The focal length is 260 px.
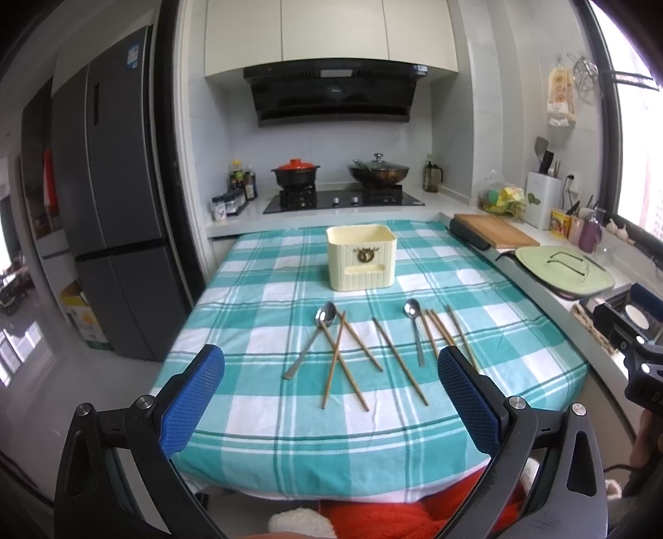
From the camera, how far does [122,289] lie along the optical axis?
1.029 meters

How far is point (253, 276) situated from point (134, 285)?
0.837m

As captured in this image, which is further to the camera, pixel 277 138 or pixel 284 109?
pixel 277 138

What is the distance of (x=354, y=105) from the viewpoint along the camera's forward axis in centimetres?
118.2

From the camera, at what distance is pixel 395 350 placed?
1.409 ft

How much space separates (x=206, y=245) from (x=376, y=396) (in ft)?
3.058

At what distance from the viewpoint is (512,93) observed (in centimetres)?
73.3

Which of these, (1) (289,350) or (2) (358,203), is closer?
(1) (289,350)

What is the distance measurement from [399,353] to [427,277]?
11.61 inches

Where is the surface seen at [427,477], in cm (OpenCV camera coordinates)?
(12.5, 25.8, 23.2)

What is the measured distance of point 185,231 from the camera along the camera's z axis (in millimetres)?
919

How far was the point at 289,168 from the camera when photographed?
1.126 meters

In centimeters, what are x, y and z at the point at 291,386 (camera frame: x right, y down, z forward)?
(-6.0, 17.8, 37.7)

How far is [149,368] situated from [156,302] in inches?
22.24

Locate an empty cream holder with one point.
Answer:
(361, 257)

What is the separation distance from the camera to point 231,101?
3.913 ft

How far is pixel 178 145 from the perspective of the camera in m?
0.753

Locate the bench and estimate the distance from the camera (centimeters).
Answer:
(257,290), 63.4 centimeters
